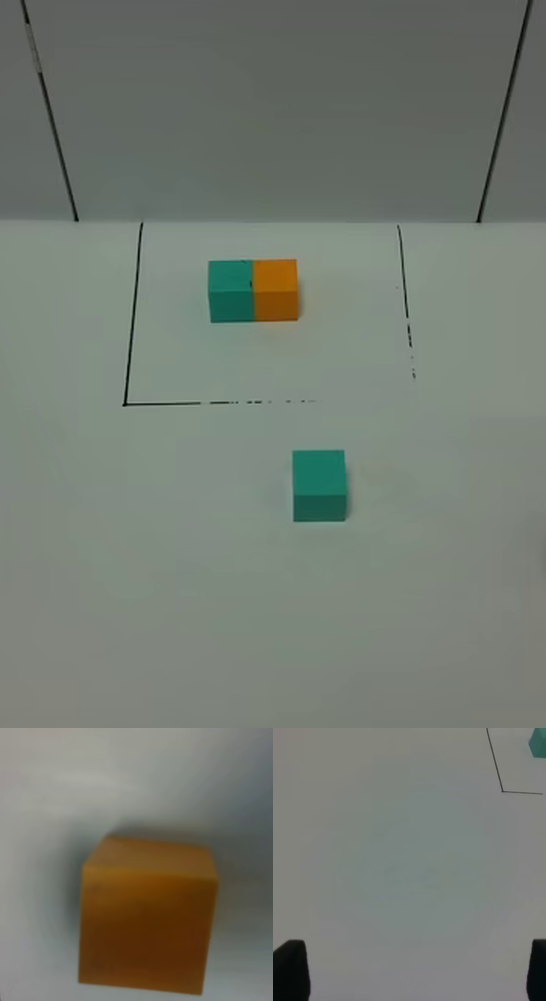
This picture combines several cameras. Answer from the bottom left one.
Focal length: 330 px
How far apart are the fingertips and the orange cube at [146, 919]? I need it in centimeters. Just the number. 2.4
